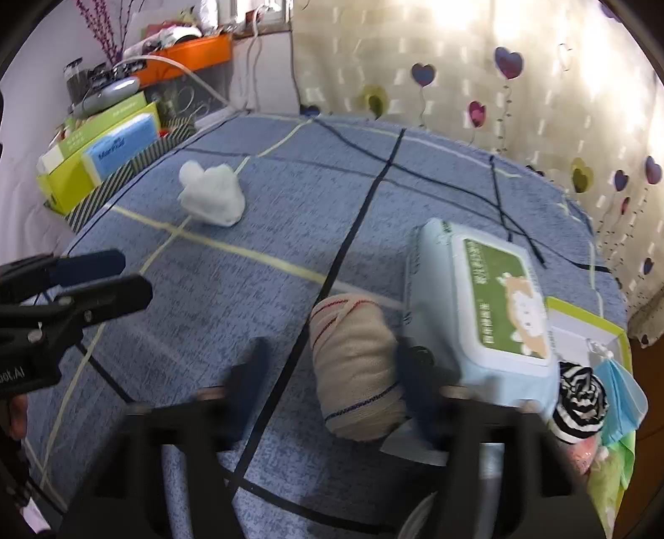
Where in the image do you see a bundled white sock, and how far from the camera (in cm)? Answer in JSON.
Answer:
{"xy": [212, 200], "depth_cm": 20.8}

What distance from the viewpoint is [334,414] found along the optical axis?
0.104 m

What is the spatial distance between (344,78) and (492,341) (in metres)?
0.474

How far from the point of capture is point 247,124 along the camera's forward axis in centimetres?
40.9

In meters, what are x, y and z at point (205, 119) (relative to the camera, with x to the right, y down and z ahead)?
(-0.302, -0.365, 0.493)

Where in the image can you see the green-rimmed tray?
(584, 320)

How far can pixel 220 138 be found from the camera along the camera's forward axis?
14.66 inches

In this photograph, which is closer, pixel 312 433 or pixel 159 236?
pixel 312 433

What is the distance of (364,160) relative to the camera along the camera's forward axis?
32.6 cm

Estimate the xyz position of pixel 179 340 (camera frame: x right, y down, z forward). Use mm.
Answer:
(-111, 51, 159)

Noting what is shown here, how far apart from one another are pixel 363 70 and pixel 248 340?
46.1 centimetres

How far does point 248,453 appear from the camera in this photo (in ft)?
0.385

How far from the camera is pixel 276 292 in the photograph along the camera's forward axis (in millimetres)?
190

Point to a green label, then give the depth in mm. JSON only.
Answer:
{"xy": [479, 303], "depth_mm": 111}

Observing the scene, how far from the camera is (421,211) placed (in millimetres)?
256

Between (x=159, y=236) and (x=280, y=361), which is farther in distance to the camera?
(x=159, y=236)

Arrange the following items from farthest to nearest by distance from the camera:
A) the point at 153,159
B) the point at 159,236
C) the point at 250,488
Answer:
the point at 153,159 > the point at 159,236 > the point at 250,488

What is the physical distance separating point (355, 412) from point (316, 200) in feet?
0.687

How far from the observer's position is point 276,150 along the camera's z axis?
0.336 meters

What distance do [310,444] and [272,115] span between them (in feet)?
1.724

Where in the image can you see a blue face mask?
[621, 395]
